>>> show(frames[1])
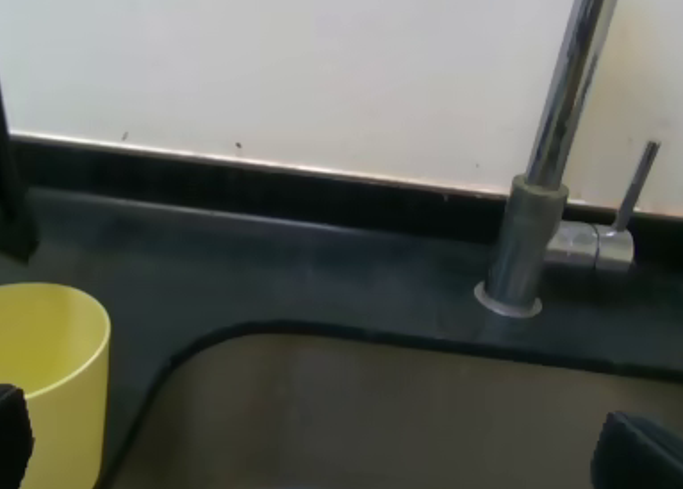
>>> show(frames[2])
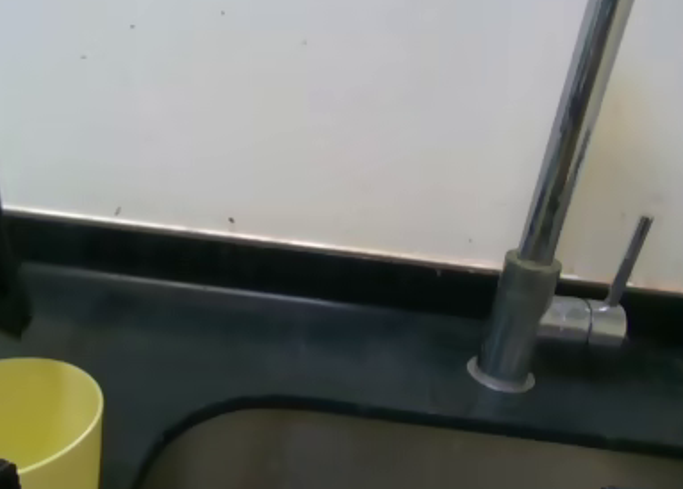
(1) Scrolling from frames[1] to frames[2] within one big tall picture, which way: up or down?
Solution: Up.
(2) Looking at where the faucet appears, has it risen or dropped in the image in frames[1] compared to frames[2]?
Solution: Risen.
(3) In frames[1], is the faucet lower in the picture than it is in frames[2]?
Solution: No.
